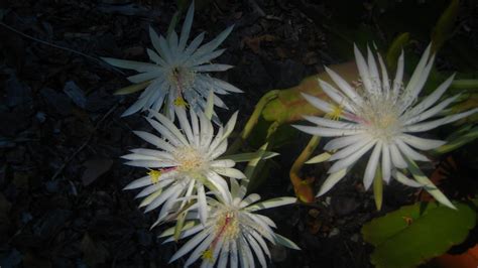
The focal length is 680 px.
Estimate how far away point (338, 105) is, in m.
0.654
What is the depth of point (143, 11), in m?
0.908
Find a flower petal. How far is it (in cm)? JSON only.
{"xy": [332, 181], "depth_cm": 62.8}
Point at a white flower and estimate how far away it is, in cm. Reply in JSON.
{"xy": [183, 162], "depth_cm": 66.3}
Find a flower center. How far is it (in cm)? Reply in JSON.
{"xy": [189, 159], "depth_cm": 66.2}
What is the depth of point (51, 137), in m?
0.829
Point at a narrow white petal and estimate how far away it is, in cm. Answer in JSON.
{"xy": [328, 131], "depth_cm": 63.5}
